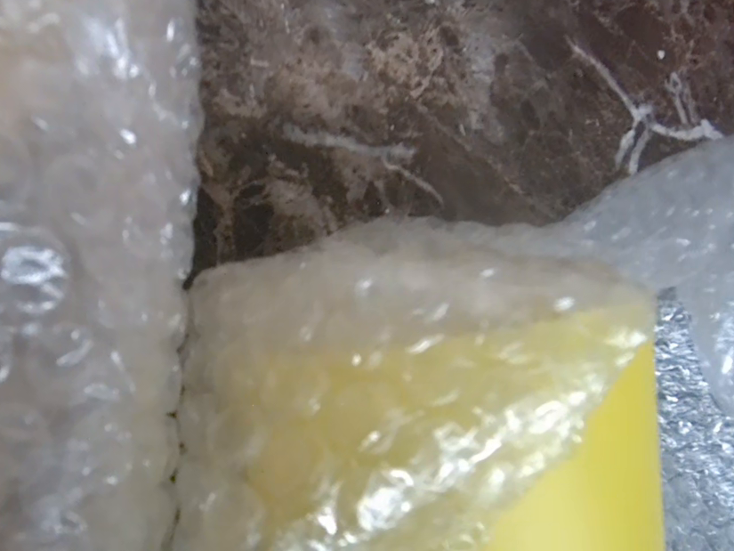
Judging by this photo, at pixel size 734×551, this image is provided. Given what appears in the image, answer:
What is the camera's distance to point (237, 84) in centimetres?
16.7

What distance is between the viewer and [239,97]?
16.6 centimetres

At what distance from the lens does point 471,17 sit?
0.227 m

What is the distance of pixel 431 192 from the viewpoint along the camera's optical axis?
0.676ft

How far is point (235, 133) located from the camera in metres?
0.164

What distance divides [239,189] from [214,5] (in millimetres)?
47

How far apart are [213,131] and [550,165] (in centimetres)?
13.2

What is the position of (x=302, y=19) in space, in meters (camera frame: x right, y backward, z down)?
(-0.021, -0.183, -0.069)

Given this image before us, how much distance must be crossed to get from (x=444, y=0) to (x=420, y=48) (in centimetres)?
2.1

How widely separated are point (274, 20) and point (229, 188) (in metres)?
0.049

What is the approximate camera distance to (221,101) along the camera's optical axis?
0.162m

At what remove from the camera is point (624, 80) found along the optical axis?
0.904 feet

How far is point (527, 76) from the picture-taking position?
0.789ft

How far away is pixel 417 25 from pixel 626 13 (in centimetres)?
11.0

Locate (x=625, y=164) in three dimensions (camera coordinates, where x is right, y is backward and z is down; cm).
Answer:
(9.3, -27.0, -3.8)

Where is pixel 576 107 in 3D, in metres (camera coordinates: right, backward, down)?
(0.072, -0.256, -0.056)

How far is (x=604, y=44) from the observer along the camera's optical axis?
270mm
